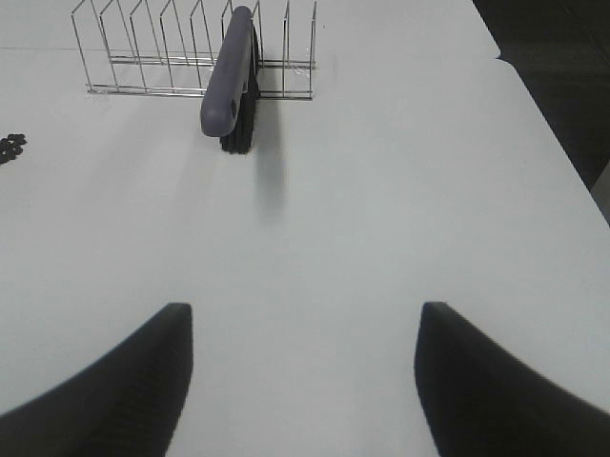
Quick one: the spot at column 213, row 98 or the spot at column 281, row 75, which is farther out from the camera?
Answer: The spot at column 281, row 75.
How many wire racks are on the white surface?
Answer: There is one wire rack.
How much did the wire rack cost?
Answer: I can't tell what the wire rack cost from the photo.
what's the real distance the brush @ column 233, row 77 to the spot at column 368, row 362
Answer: 274 mm.
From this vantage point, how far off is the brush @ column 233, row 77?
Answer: 437 mm.
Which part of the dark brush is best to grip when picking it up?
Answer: The solid back, not the bristles.
